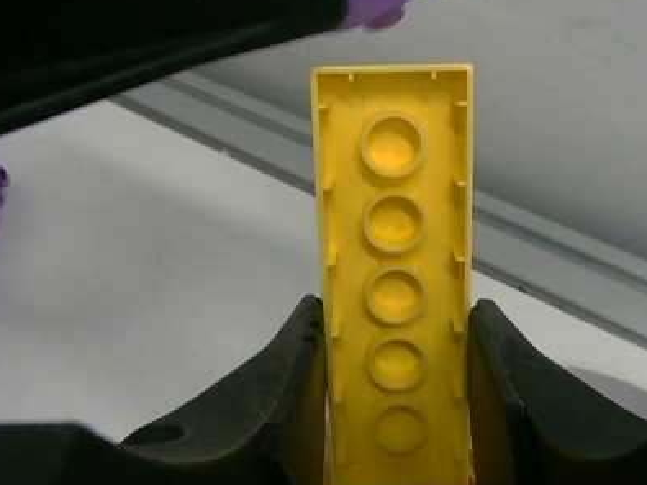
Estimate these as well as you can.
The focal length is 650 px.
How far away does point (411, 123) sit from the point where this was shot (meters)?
~0.12 m
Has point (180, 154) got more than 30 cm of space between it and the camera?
yep
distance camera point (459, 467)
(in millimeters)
~140 mm
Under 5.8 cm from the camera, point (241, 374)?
nope
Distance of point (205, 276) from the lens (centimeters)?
~33 cm
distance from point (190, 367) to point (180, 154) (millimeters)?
~138 mm
